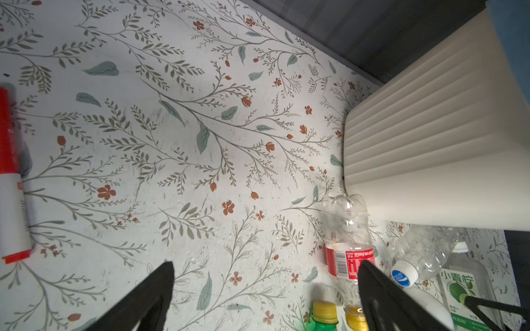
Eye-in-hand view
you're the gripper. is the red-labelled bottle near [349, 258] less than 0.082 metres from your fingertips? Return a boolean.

False

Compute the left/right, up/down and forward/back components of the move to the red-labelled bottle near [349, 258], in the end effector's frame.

0.108 metres right, 0.116 metres down, 0.098 metres forward

